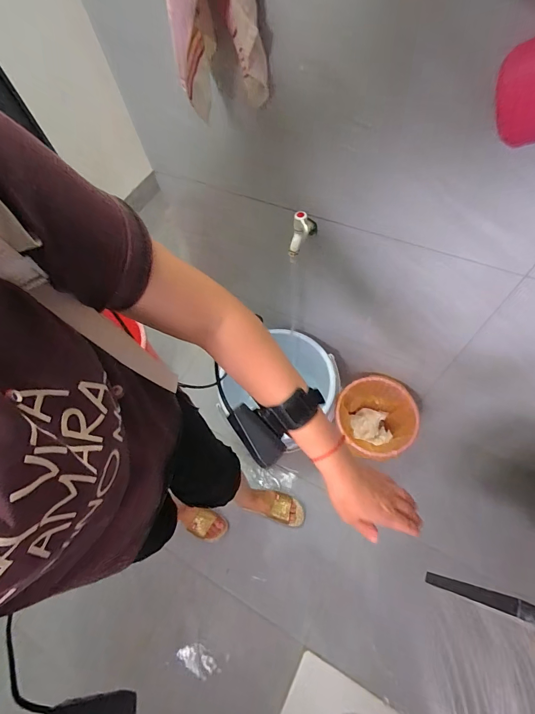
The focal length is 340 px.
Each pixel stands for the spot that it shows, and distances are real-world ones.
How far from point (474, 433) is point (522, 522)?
0.273 m

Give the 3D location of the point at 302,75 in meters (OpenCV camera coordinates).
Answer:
(0.049, -0.398, 0.484)

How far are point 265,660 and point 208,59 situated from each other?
4.568 feet

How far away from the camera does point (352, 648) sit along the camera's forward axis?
3.073 feet

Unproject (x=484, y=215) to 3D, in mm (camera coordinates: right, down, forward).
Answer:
(338, -220, 533)

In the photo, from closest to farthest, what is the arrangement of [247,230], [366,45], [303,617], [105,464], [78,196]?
1. [78,196]
2. [105,464]
3. [366,45]
4. [247,230]
5. [303,617]

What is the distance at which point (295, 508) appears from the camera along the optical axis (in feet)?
3.651

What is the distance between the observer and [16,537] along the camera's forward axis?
184 millimetres

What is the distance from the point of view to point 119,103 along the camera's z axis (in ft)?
2.214

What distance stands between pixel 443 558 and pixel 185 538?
2.673ft

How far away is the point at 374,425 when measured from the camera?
112.6cm

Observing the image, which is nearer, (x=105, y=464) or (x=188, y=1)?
(x=105, y=464)

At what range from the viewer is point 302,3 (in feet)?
1.400

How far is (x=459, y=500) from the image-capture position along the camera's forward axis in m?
1.097

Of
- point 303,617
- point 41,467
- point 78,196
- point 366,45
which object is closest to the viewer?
point 41,467

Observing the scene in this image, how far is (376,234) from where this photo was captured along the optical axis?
0.649m

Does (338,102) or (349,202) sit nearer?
(338,102)

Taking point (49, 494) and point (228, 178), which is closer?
point (49, 494)

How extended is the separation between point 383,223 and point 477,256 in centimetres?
17.0

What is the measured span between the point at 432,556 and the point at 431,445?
0.339 m

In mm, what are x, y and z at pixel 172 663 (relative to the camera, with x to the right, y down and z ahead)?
(-282, 903, 1011)

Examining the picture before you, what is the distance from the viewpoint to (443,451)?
1168 mm

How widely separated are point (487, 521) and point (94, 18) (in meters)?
1.505
